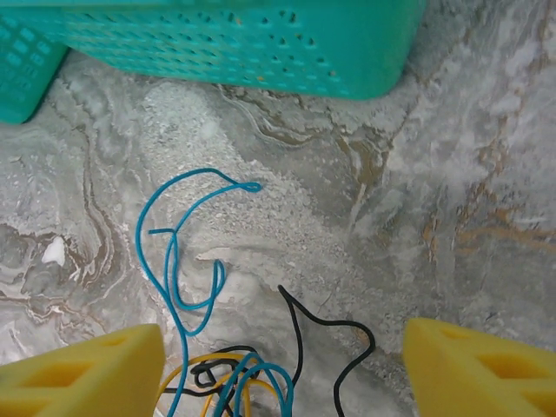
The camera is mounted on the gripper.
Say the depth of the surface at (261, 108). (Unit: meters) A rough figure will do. 0.19m.
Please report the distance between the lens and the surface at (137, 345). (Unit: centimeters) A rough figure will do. 8cm.
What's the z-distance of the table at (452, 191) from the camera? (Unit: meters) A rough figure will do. 0.14m.
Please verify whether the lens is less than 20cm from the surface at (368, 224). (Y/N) Y.
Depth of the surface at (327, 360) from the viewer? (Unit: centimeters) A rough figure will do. 14cm.
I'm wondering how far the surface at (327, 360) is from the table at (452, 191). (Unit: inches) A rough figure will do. 3in.
